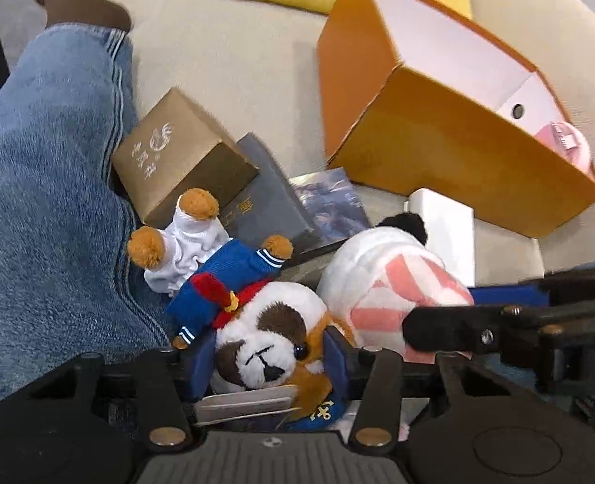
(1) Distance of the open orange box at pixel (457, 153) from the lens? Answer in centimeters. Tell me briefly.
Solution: Roughly 23.6 centimetres from the viewpoint.
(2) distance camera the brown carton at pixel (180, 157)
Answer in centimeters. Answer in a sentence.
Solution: The depth is 14.5 centimetres.
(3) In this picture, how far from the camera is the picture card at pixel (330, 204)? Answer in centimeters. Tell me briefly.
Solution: Around 24.3 centimetres.
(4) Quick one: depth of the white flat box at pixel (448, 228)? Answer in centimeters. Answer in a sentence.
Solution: The depth is 25.9 centimetres.
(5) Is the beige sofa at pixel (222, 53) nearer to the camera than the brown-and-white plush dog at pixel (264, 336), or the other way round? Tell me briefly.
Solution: The brown-and-white plush dog.
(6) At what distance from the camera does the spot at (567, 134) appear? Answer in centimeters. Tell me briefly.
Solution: Depth: 28.8 centimetres.
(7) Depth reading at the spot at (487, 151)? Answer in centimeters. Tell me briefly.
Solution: 22.9 centimetres or so.
